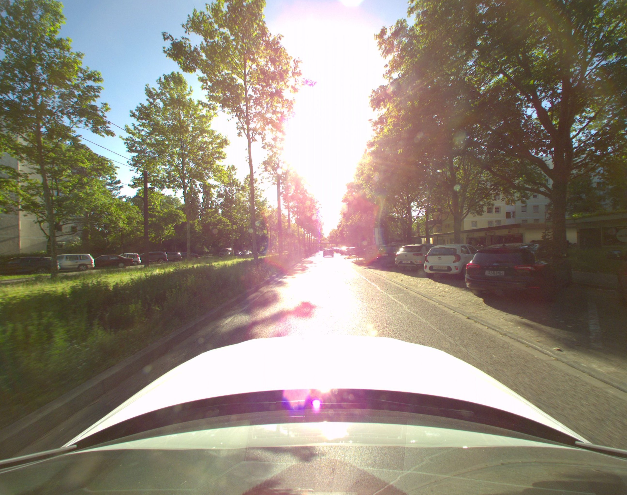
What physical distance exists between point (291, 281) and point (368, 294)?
4473 mm

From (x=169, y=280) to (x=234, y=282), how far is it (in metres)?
1.84

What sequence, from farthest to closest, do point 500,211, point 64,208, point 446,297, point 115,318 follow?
1. point 500,211
2. point 64,208
3. point 446,297
4. point 115,318

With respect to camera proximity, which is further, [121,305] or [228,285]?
[228,285]

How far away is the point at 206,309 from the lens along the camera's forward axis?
534 cm

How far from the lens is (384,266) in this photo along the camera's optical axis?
675 inches

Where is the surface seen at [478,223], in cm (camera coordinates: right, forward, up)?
(3236, 4727, 454)

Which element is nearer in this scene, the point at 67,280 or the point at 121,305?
the point at 121,305

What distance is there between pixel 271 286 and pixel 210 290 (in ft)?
11.7

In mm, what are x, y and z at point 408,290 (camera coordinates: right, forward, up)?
(3210, 8319, -1564)

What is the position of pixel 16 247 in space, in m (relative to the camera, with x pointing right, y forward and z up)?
(-41.25, 32.12, -0.24)

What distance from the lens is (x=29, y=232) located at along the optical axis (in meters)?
35.1

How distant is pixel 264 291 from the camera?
8.34m

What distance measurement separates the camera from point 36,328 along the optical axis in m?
2.70

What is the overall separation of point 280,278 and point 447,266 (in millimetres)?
7754

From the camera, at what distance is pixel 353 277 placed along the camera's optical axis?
12189 mm

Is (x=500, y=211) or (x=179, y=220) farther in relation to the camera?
(x=500, y=211)

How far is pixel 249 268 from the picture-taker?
9468 mm

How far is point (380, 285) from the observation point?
9353 millimetres

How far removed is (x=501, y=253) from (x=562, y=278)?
4.89 ft

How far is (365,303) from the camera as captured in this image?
6.58 m

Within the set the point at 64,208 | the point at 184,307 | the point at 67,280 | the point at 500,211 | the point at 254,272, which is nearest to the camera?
the point at 184,307

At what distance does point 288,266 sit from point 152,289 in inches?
491
